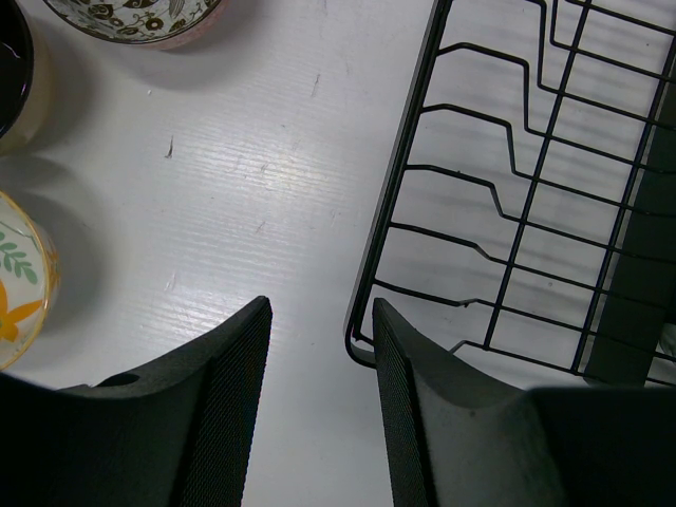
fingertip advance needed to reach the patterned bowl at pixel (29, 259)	0.086 metres.
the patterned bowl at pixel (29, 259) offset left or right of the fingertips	Left 0.198 metres.
